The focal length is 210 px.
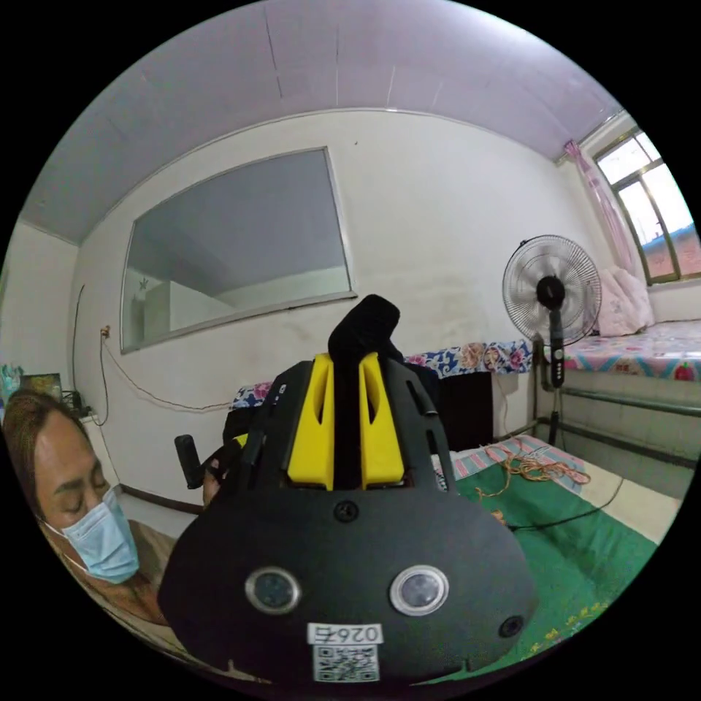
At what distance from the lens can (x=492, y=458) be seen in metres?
0.945

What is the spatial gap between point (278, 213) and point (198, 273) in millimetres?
844

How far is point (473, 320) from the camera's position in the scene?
1.368 m

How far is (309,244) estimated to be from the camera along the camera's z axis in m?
1.366

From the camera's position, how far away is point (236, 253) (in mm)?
1369

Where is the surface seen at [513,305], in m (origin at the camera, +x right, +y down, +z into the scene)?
(0.940, -0.293, 0.971)

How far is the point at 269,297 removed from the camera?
1.428m

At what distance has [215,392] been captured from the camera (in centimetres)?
145.6

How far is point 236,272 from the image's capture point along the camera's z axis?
139.5cm

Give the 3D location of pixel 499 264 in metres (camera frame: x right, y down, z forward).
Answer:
(1.206, -0.747, 1.346)

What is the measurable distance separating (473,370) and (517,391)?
570 millimetres

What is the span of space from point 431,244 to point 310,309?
1.032 meters

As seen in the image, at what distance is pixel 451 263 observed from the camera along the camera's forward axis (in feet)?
4.471

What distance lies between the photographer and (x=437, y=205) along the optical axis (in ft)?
4.323

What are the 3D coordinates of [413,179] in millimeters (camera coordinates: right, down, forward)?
(498, -1448, 1295)

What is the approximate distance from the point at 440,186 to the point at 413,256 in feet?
2.514

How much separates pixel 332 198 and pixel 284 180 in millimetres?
455

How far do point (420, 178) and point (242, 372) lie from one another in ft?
7.014
